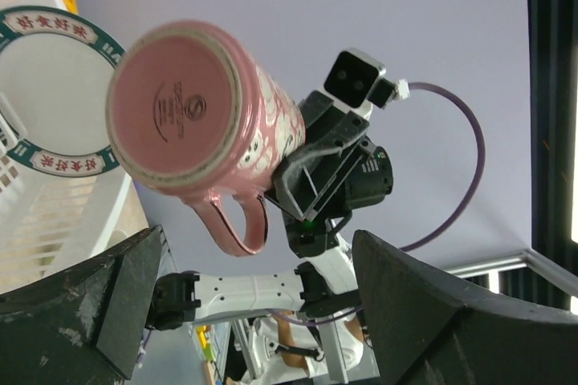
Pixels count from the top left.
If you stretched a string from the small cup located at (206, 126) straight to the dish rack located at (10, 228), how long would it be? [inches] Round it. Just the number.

15

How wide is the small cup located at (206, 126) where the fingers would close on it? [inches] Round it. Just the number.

4

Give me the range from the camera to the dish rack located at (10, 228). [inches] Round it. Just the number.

16

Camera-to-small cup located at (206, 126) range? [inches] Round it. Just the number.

6

